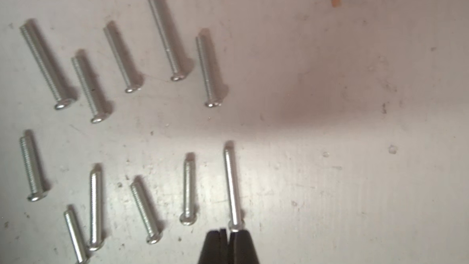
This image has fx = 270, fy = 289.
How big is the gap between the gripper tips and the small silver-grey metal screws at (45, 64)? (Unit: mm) 123
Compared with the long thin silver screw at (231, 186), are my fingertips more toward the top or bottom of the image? Bottom
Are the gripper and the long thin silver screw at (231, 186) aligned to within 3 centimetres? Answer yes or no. Yes
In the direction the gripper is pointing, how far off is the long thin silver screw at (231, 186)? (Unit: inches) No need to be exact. 2
